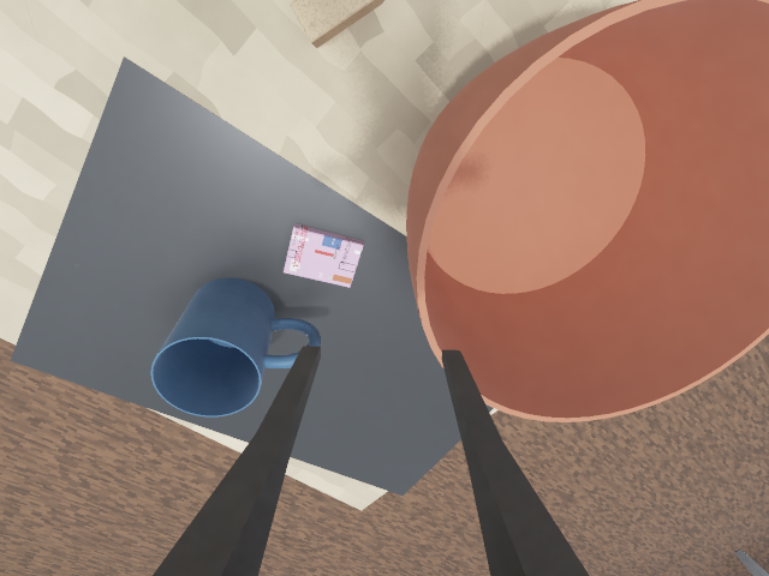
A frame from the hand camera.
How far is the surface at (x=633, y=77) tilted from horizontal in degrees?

77°

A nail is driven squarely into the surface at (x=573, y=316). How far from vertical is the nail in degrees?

79°

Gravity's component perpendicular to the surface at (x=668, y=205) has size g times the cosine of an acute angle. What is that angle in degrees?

78°

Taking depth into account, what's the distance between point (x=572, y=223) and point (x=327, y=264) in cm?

21.6 cm

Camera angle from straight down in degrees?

30°

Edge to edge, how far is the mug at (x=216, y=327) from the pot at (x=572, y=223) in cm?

9.4 cm

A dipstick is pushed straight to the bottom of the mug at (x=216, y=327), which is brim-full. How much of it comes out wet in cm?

8.3 cm

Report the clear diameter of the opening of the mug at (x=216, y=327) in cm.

7.1 cm

